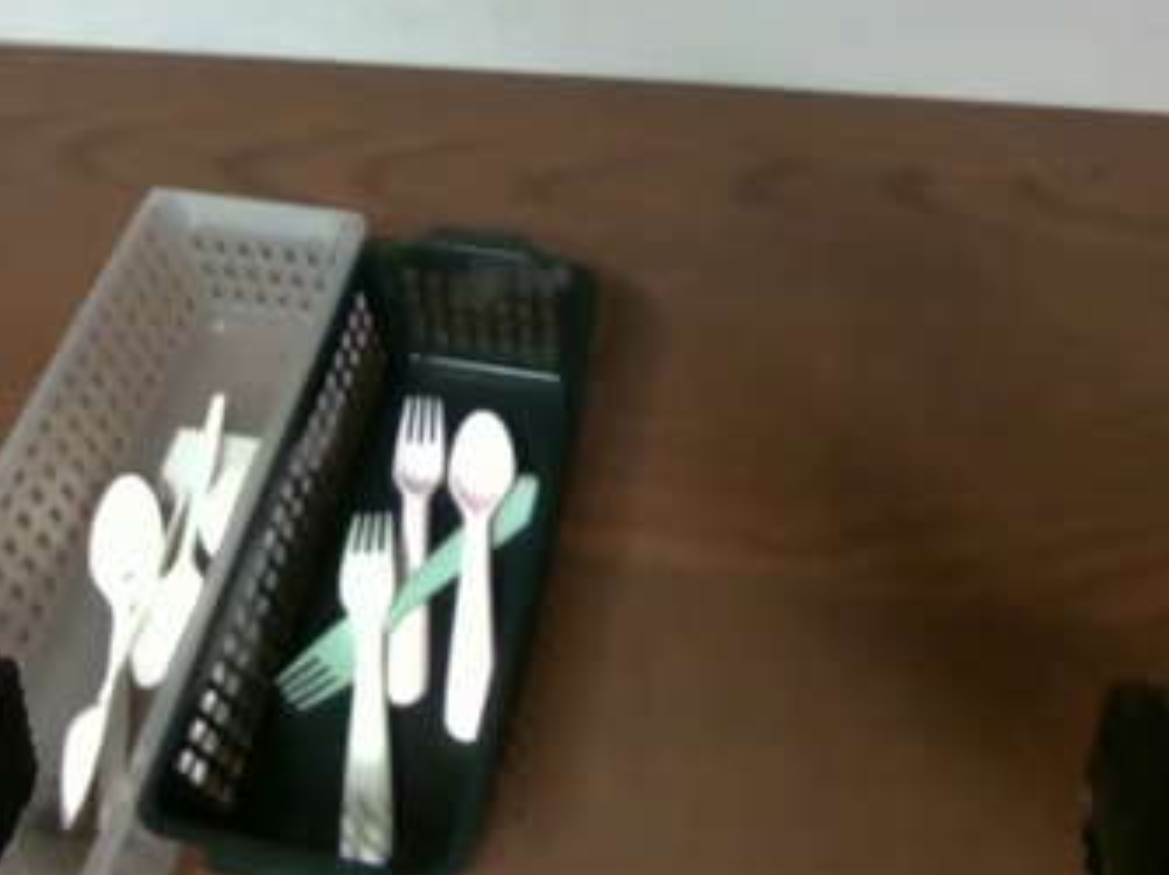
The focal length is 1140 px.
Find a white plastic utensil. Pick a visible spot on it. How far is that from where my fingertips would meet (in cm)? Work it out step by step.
Where the fingertips would meet: at (547, 751), depth ≈ 9.5 cm
White plastic utensil: at (484, 446), depth ≈ 57.0 cm
Ahead = object depth - fingertip depth = 57.0 - 9.5 = 47.5 cm
Right of the fingertips ≈ -3.2 cm
Down from the fingertips ≈ 2.1 cm
Straight-line distance = √(ahead² + right² + down²) = √(47.5² + (-3.2)² + 2.1²) = 47.7 cm
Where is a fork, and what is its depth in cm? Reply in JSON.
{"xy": [369, 551], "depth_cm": 54.6}
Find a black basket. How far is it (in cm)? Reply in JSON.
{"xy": [463, 320], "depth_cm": 60.5}
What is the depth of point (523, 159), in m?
0.731
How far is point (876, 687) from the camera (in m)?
0.516
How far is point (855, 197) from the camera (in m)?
0.693
